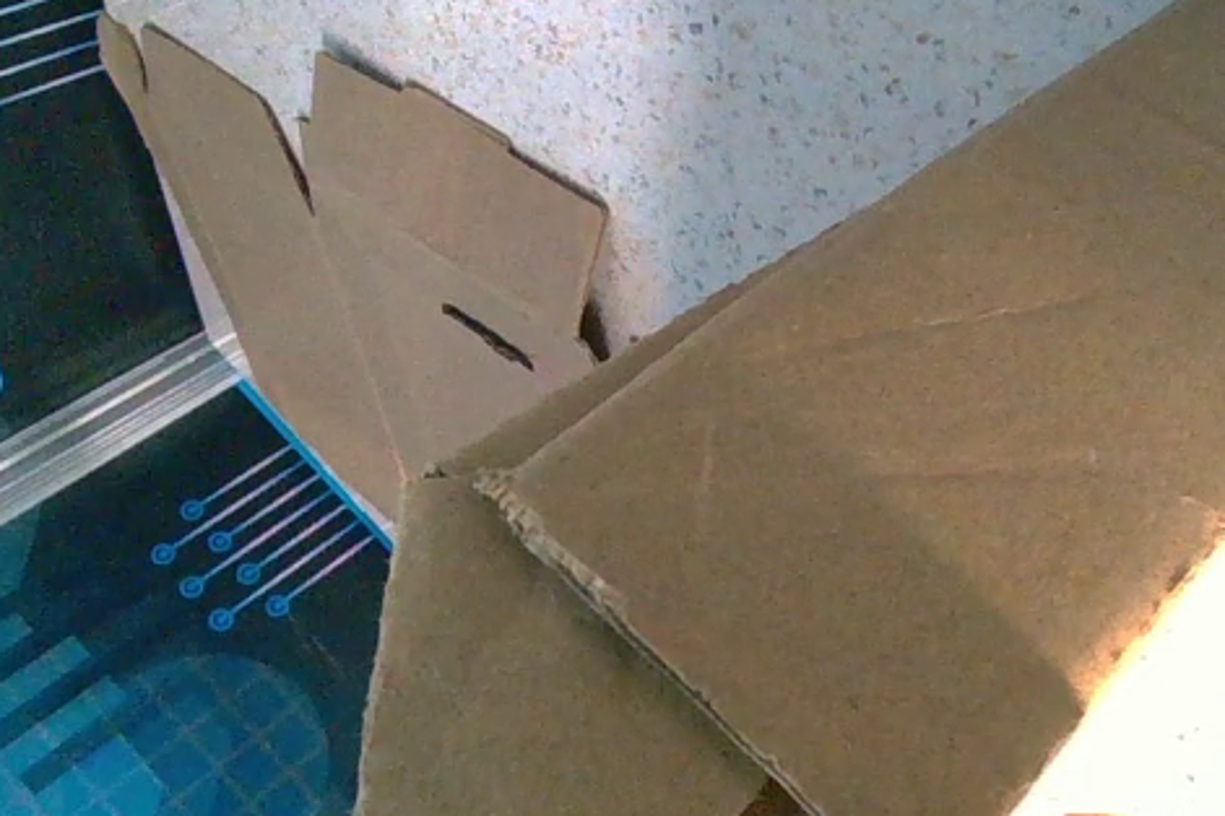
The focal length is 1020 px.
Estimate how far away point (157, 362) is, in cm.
85.0
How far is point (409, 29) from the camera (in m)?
0.349
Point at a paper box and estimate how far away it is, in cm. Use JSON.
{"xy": [771, 609], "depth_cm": 8.6}
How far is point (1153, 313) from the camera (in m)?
0.111
